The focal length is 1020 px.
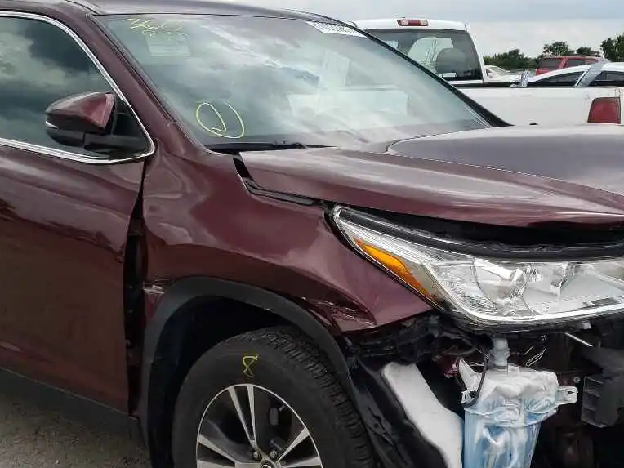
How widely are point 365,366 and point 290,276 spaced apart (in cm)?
34

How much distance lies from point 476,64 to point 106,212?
7940 mm

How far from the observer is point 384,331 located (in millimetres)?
2671

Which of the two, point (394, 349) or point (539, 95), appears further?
point (539, 95)

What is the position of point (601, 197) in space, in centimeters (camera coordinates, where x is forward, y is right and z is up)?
(274, 77, 10)

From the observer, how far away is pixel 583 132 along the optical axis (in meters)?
3.47

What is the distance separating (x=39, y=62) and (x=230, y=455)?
1703 mm

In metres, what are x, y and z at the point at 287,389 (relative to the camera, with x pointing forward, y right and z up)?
(2.89, -0.07, -0.44)

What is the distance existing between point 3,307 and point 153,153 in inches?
39.3

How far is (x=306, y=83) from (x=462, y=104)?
2.89ft

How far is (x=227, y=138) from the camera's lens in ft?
11.0

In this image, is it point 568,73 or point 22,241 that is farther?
point 568,73

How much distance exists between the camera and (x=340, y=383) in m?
2.82

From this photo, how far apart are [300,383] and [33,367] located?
1370 mm

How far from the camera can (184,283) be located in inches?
124

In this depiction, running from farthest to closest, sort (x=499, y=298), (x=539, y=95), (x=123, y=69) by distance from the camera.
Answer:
(x=539, y=95)
(x=123, y=69)
(x=499, y=298)

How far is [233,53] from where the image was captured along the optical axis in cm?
382

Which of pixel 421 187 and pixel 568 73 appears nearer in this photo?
pixel 421 187

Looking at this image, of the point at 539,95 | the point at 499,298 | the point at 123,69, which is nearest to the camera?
the point at 499,298

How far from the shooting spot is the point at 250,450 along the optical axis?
3.10m

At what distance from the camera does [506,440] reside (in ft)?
8.61

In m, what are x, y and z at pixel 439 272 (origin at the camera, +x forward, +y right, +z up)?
(2.65, 0.33, -0.10)

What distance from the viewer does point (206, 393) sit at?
314cm
